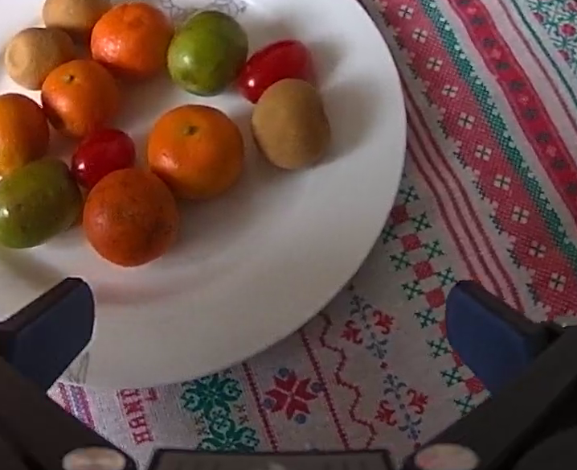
(1) What's the 3D distance the small red tomato located at column 103, row 157 to the white plate located at column 342, row 121? I need it in inches. Format: JSON
Solution: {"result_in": 3}
(2) I'm wondering how far the spot at column 259, row 4 is from the green fruit located at column 33, row 203. I need it in inches. Format: JSON
Solution: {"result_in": 5}
(3) Please tell me the depth of the green fruit located at column 33, row 203 as seen from the camera. I need it in inches. Format: JSON
Solution: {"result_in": 7}
(4) Depth to the spot at column 128, row 353, please. I need it in inches. Format: JSON
Solution: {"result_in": 7}
(5) Give me the depth of the small red tomato located at column 103, row 157. I need it in inches. Format: JSON
Solution: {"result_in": 8}
